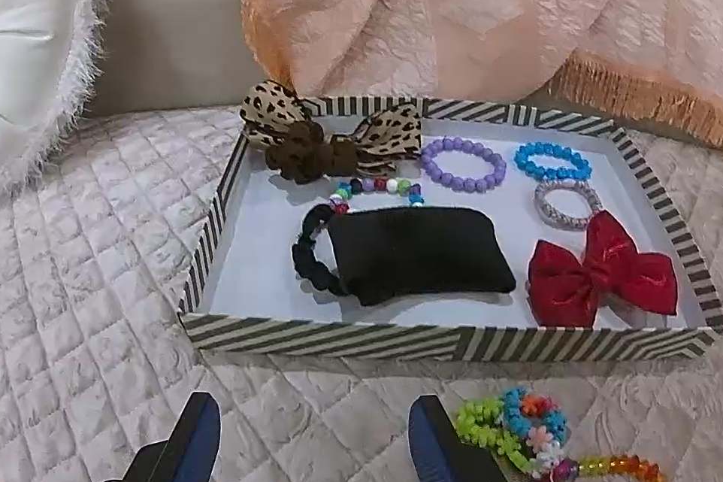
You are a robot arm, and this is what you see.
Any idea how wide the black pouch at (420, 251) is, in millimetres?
Around 51 mm
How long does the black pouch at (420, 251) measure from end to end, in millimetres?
Around 130 mm
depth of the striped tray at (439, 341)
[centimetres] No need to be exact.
Around 23 cm
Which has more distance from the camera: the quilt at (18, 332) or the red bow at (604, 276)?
The quilt
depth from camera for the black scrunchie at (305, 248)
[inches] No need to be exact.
Around 11 in
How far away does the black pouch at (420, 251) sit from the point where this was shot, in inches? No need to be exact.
Around 10 in
